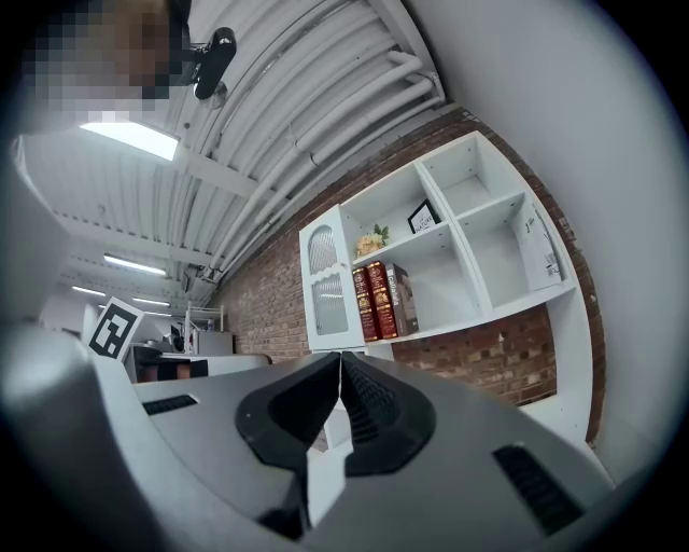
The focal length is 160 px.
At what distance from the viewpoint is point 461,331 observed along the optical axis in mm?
612

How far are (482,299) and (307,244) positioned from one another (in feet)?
2.607

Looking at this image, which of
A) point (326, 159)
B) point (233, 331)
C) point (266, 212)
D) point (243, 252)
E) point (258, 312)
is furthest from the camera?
point (233, 331)

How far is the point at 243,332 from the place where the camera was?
2017mm

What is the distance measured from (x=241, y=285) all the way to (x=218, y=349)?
1058 mm

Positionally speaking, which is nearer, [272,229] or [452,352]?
[452,352]

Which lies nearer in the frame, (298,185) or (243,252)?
(298,185)

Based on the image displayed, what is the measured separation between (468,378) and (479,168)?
939 millimetres

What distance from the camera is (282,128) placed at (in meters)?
1.089

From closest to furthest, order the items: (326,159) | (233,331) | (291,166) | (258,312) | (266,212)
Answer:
(326,159) → (291,166) → (266,212) → (258,312) → (233,331)

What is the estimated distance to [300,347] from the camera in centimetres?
122.5

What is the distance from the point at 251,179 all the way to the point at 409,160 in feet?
5.224

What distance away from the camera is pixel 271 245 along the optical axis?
6.162 feet

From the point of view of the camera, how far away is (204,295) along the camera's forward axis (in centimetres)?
361.8

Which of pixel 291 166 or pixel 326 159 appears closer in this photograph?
pixel 326 159

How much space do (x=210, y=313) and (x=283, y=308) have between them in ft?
8.325

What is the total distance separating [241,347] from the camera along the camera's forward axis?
201.5 cm

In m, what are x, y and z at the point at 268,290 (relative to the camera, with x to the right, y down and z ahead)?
(-0.855, 0.191, 1.715)

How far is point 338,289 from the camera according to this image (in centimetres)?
67.5

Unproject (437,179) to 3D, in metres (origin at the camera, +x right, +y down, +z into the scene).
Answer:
(0.429, -0.435, 0.633)

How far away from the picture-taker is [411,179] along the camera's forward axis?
648 millimetres

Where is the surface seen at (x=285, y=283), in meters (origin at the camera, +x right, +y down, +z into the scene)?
(-0.571, 0.092, 1.514)

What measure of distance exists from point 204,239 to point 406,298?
128.01 inches
